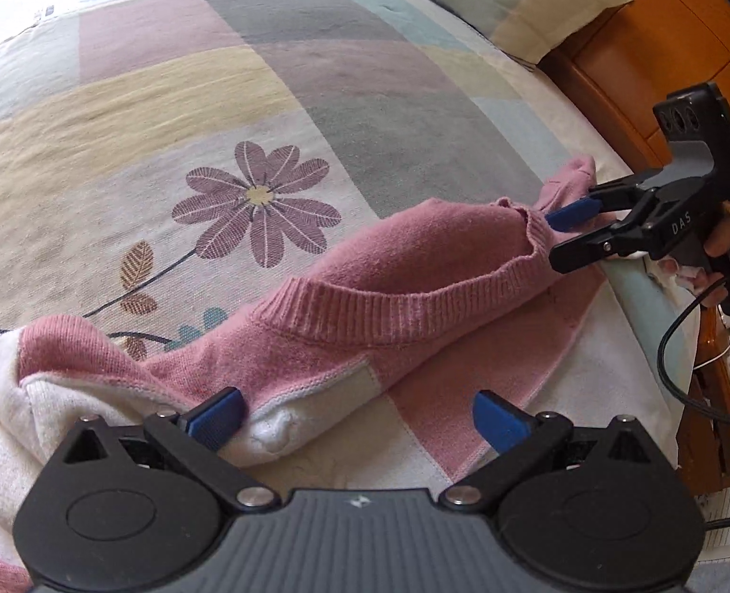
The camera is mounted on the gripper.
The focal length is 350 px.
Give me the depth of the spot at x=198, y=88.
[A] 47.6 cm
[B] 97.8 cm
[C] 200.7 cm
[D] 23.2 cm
[D] 23.2 cm
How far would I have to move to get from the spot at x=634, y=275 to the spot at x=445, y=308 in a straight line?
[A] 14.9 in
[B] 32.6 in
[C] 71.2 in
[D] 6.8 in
[A] 14.9 in
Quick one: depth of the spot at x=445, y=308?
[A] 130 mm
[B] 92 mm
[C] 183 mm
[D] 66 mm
[C] 183 mm
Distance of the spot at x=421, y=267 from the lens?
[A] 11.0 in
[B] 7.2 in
[B] 7.2 in
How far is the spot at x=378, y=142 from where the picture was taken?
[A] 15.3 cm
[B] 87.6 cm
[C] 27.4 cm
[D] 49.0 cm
[C] 27.4 cm
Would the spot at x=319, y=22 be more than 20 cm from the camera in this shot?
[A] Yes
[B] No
[A] Yes
